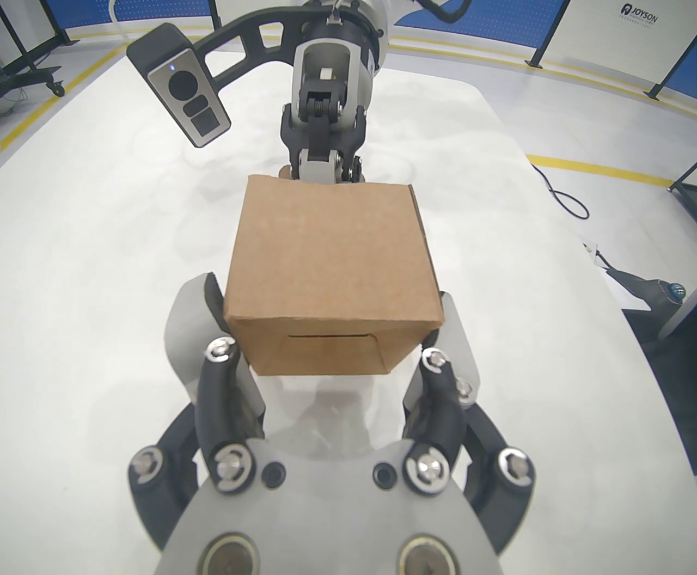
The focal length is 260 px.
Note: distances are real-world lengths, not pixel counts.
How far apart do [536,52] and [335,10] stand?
348.1cm

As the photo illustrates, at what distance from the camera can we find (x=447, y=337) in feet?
0.311

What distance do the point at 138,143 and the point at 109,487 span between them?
1.010 feet

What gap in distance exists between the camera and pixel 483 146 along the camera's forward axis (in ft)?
1.058

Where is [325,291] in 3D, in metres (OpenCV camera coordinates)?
(-0.003, 0.000, 0.093)

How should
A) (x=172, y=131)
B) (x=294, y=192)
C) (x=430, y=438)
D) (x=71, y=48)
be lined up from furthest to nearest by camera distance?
(x=71, y=48), (x=172, y=131), (x=294, y=192), (x=430, y=438)

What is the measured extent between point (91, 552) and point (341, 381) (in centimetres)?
14.7

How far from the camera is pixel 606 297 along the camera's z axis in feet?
0.696

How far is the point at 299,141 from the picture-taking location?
141mm

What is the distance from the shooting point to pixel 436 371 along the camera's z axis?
8.3cm

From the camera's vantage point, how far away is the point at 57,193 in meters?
0.218

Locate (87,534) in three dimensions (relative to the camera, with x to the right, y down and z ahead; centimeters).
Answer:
(-11.8, 11.6, 10.7)

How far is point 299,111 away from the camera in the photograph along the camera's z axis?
13.0cm

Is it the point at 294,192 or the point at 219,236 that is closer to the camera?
the point at 294,192

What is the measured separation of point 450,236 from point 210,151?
0.835ft

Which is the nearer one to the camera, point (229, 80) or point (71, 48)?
point (229, 80)

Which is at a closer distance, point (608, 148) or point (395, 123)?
point (395, 123)

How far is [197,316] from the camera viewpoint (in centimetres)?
8.8

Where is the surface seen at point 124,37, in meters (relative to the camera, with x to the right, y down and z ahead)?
(-1.923, -2.348, 2.116)

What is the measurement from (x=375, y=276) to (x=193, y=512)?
0.083 m

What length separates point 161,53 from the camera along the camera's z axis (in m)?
0.131

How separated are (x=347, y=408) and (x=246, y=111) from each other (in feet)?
1.151

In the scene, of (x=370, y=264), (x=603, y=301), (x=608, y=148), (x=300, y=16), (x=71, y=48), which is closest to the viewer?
(x=370, y=264)
